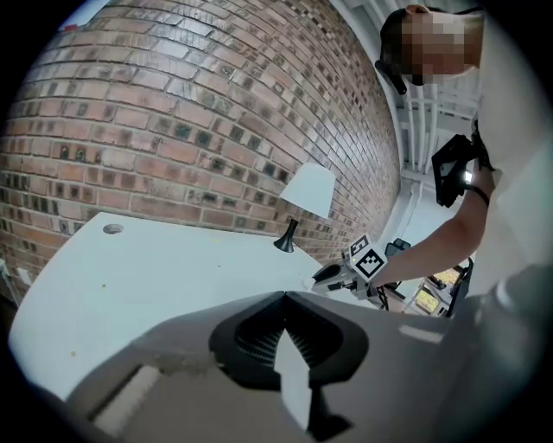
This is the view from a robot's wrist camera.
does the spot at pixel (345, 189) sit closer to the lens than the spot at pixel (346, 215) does yes
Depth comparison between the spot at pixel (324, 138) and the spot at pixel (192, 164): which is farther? the spot at pixel (324, 138)
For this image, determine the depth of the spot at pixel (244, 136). about 15.5 in
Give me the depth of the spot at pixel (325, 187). about 18.3 in
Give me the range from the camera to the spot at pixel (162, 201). about 12.9 in
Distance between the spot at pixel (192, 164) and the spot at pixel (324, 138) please about 24.6 in
